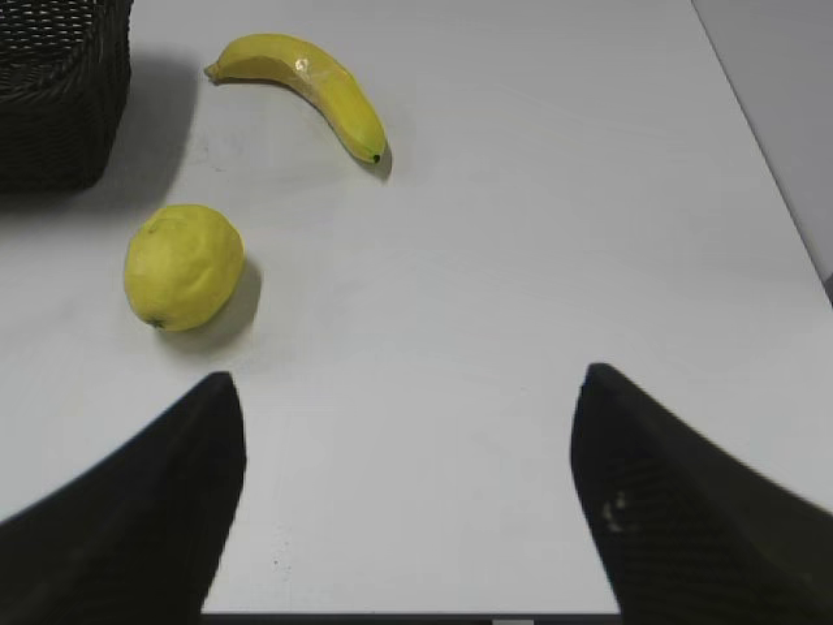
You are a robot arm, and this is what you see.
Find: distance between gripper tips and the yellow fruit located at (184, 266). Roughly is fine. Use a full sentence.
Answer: The yellow fruit located at (184, 266) sits 26 cm from the gripper's fingertips.
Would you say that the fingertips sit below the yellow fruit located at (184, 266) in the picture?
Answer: Yes.
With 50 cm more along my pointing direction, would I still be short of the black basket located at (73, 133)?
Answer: no
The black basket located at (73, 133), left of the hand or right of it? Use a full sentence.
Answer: Aligning the TCP with the black basket located at (73, 133) requires a shift to the left.
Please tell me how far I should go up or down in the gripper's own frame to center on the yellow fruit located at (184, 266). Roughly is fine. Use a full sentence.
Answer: The up/down move of the end effector in its own frame that lines it up with the yellow fruit located at (184, 266) is 6 cm down.
